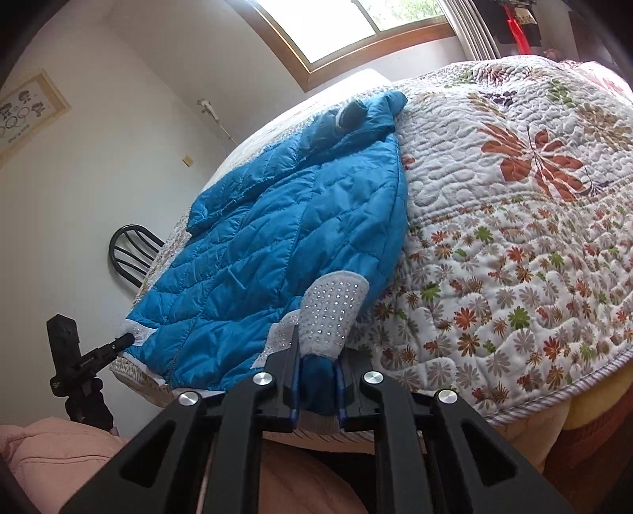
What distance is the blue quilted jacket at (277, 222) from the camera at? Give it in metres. 0.243
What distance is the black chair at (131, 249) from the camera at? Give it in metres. 1.129
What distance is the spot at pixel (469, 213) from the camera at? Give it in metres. 0.159
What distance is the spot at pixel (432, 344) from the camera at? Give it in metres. 0.124
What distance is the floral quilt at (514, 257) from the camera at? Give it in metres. 0.120
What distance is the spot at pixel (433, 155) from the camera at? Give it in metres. 0.217
